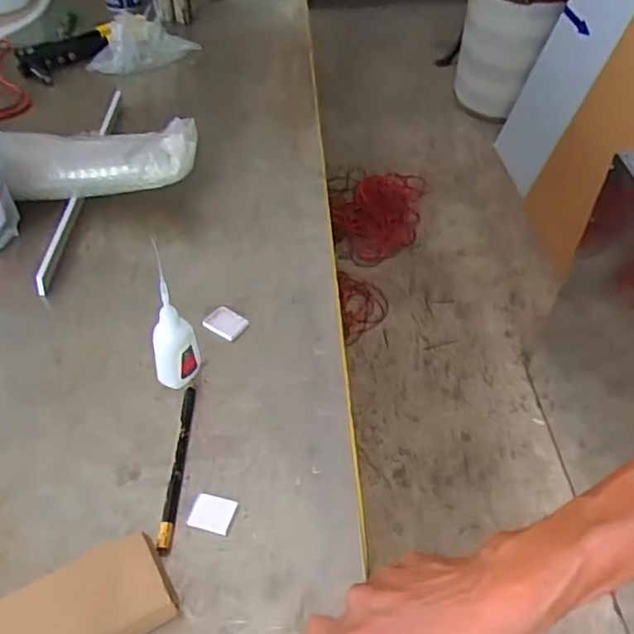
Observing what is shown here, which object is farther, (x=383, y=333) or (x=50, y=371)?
(x=383, y=333)

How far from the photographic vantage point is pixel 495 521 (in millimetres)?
1314

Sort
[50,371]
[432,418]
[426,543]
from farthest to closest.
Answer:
[432,418] > [426,543] > [50,371]

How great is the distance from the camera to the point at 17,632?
1.324 feet

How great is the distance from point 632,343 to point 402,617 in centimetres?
159.4

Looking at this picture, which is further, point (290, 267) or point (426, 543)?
point (426, 543)

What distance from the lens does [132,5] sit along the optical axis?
1149mm

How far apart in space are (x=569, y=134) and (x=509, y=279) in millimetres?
458

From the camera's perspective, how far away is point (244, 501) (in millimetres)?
498

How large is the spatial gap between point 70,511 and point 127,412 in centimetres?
9.3

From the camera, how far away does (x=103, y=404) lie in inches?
21.78

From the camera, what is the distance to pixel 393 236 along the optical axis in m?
1.88

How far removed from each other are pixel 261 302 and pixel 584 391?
118.5 cm

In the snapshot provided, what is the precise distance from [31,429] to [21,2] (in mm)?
900

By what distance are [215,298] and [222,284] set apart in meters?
0.02

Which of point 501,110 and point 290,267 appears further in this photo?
point 501,110

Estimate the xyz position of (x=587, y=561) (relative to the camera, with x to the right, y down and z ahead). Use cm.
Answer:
(13.3, 12.1, 31.8)

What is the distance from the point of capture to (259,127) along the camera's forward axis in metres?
0.88

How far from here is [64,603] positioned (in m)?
0.41

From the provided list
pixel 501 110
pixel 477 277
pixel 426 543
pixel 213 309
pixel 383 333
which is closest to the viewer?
pixel 213 309

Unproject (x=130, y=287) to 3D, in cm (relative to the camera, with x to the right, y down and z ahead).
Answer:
(-19.2, -3.0, 66.1)

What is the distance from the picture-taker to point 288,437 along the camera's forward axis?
1.780 feet

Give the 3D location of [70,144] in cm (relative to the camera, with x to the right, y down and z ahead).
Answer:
(-26.9, -18.8, 70.3)
